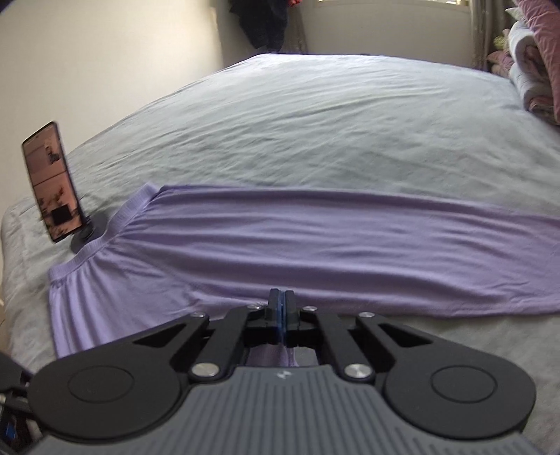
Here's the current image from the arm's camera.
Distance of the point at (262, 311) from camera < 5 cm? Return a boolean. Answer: False
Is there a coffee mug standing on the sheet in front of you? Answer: No, there isn't.
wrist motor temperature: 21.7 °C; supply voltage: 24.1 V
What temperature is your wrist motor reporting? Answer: 21.7 °C
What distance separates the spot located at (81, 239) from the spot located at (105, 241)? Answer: 9.8 cm
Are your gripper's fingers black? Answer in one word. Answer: Yes
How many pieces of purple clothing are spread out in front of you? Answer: Just one
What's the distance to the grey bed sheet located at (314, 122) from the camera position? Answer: 45.1 cm
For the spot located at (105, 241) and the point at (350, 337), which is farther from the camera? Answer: The spot located at (105, 241)
